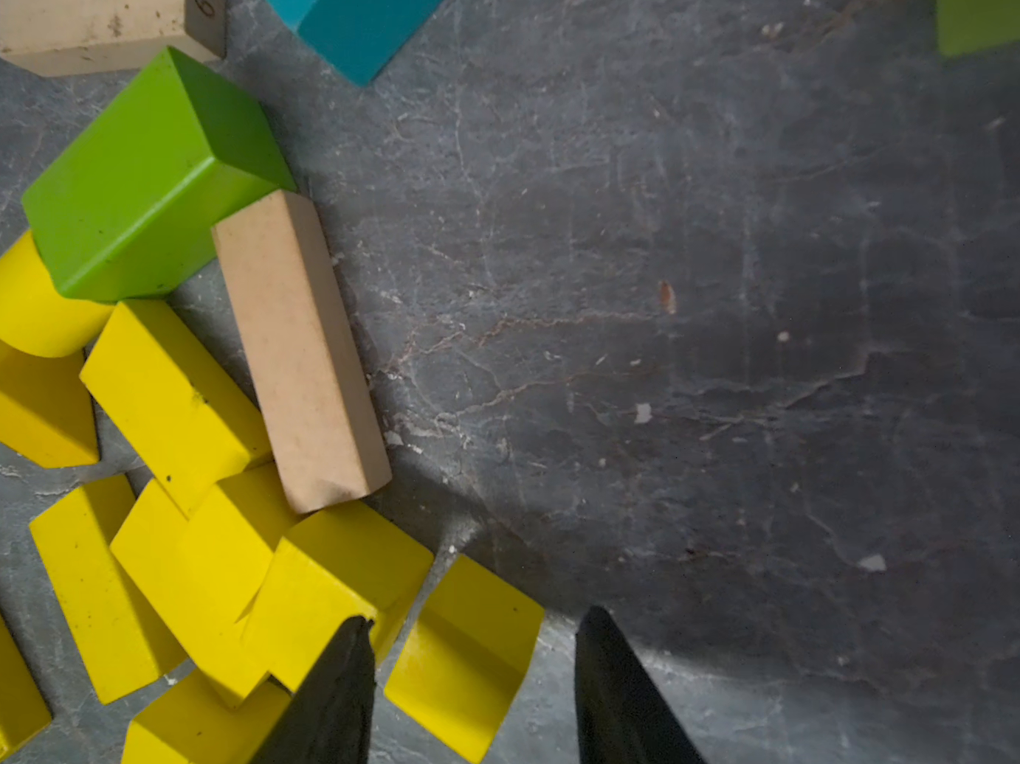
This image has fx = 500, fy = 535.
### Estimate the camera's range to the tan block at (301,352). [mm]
approx. 126 mm

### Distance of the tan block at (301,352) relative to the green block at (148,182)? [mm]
approx. 51 mm

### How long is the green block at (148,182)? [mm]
approx. 68 mm

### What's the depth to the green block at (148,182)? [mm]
approx. 118 mm

